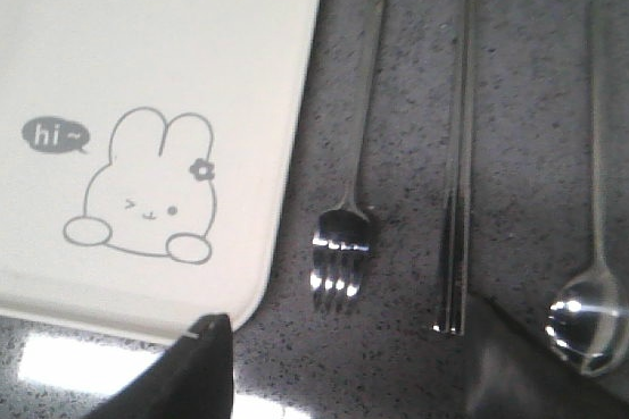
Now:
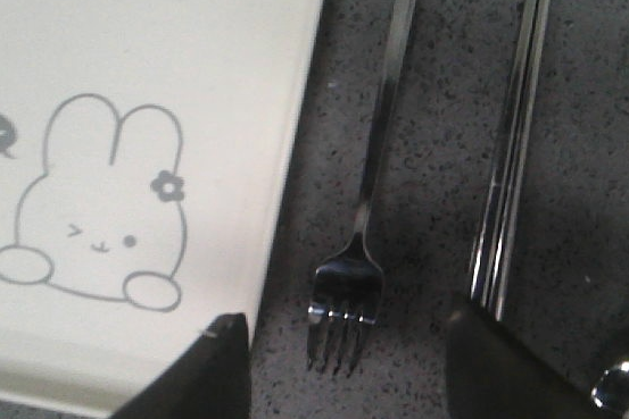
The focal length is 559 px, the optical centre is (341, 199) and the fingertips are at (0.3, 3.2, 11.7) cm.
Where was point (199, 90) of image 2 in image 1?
[226, 102]
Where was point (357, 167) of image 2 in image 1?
[345, 153]
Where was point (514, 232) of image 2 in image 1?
[470, 197]
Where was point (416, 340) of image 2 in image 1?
[402, 284]
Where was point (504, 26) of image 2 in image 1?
[445, 54]
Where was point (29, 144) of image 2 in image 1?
[98, 143]
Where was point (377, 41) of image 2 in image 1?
[354, 67]
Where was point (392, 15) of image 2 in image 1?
[364, 49]
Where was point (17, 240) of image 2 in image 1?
[85, 212]
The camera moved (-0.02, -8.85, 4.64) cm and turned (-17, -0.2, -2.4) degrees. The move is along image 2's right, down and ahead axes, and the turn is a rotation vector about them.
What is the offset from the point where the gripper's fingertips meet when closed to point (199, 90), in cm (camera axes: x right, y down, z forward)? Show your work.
Same point in image 1: (226, 102)
Lens distortion: small
Without the rotation = (226, 102) rotated by (17, 0.2, 2.4) degrees = (224, -89)
Parallax in y = -89 − 90 = -179 px
Pixels from centre = -89 − 199 = -288 px
Depth = (focal length × move down − pixels from centre × move ahead) / parallax = (559 × (-8.85) − (-288) × 4.64) / (-179) = (-4947.15 − (-1336.32)) / (-179) = -3610.83 / (-179) = 20.2 cm
Right of the camera = (x − centre x) × depth / focal length = (199 − 341) × 20.2 / 559 = -5.1 cm
Down from the camera = (y − centre y) × depth / focal length = (90 − 199) × 20.2 / 559 = -3.9 cm
Offset = (right, down, depth) − fingertips = (-5.1, -3.9, 20.2) − (0.3, 3.2, 11.7) = (-5.4, -7.1, 8.5) cm
Between the fingers? no
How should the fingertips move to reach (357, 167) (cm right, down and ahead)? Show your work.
Same point in image 1: (345, 153)
Lens distortion: small
Without the rotation = (345, 153) rotated by (17, 0.2, 2.4) degrees = (353, -23)
Parallax in y = -23 − 167 = -190 px
Pixels from centre = -23 − 199 = -222 px
Depth = (focal length × move down − pixels from centre × move ahead) / parallax = (559 × (-8.85) − (-222) × 4.64) / (-190) = (-4947.15 − (-1030.08)) / (-190) = -3917.07 / (-190) = 20.6 cm
Right of the camera = (x − centre x) × depth / focal length = (357 − 341) × 20.6 / 559 = 0.6 cm
Down from the camera = (y − centre y) × depth / focal length = (167 − 199) × 20.6 / 559 = -1.2 cm
Offset = (right, down, depth) − fingertips = (0.6, -1.2, 20.6) − (0.3, 3.2, 11.7) = (0.3, -4.4, 8.9) cm
Between the fingers? no
